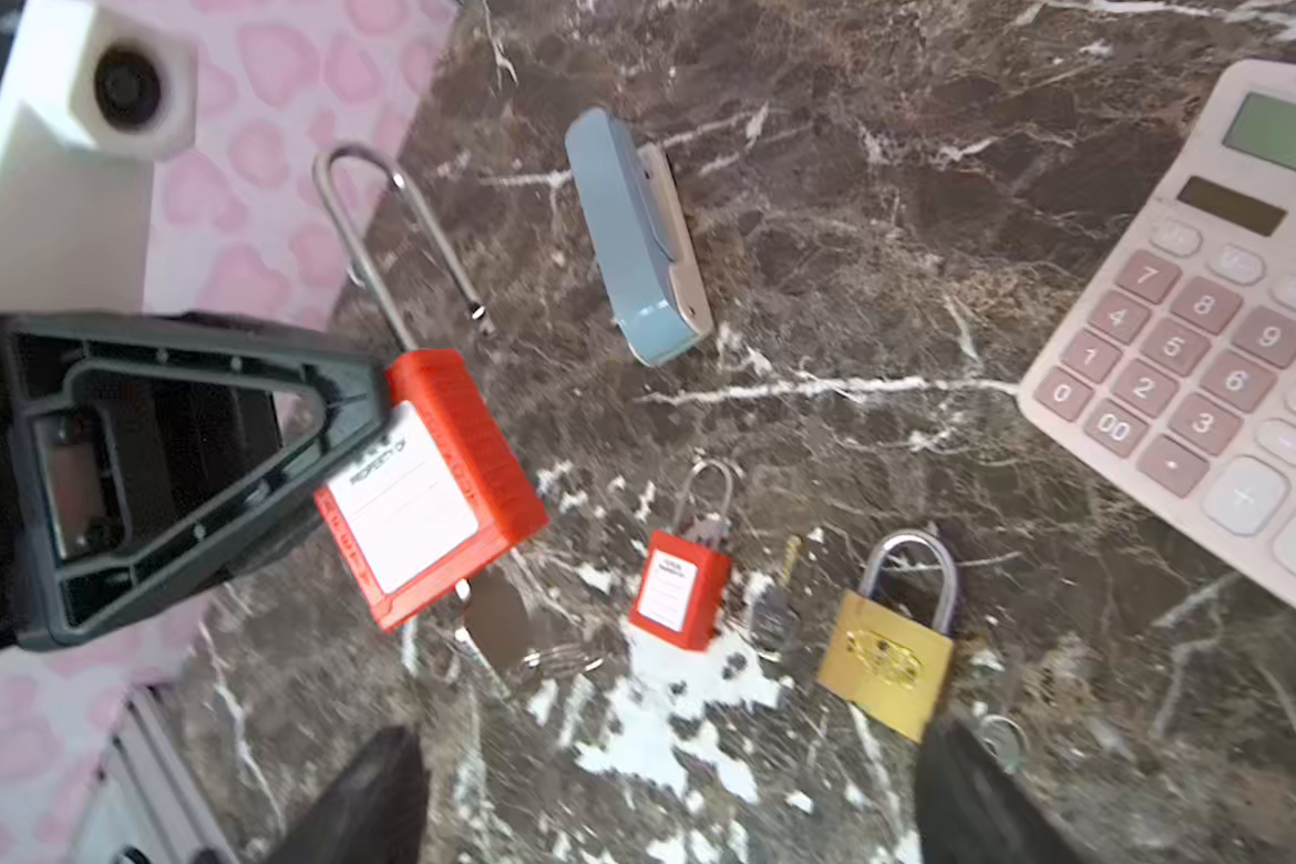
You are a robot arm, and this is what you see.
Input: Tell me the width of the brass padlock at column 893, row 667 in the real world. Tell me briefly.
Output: Somewhere near 4.5 cm.
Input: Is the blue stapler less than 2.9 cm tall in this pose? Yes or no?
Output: No.
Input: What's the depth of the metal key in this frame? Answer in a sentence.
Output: The camera is 34.8 cm from the metal key.
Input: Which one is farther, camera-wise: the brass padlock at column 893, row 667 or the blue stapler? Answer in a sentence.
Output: The blue stapler is the farther one.
